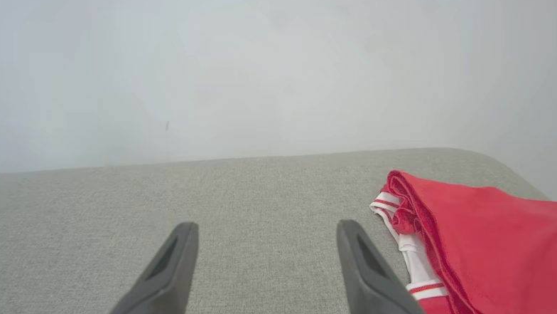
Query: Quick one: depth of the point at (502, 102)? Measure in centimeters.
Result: Around 60.6 cm.
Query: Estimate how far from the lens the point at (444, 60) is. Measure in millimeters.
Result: Close to 577 mm.
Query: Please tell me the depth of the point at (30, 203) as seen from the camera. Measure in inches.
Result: The point at (30, 203) sits about 14.4 in away.
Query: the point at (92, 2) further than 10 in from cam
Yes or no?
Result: yes
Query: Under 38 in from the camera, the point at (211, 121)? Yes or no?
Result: yes
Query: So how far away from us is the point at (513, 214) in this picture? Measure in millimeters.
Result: It's 267 mm away.
